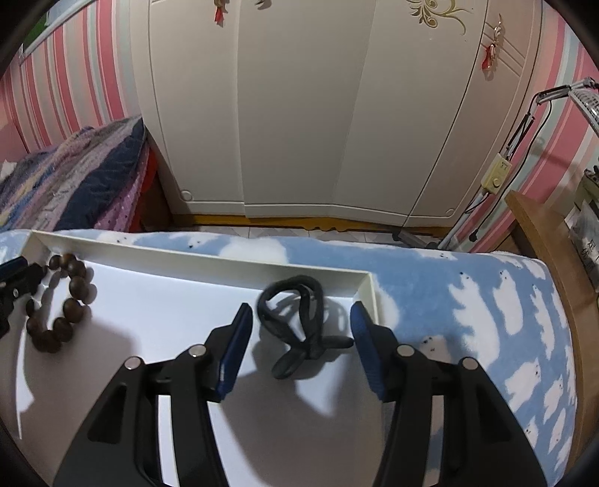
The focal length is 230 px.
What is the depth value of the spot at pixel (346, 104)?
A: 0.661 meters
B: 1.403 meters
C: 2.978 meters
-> A: 0.661 meters
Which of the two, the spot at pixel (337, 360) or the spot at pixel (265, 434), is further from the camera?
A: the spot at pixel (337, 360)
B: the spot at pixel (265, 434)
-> A: the spot at pixel (337, 360)
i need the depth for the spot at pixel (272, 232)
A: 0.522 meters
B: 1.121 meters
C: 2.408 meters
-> B: 1.121 meters
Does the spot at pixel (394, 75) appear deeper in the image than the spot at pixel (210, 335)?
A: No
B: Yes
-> B: Yes
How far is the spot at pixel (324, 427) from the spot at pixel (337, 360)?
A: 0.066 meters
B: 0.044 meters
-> B: 0.044 meters
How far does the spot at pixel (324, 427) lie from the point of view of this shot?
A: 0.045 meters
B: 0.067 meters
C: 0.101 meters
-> C: 0.101 meters
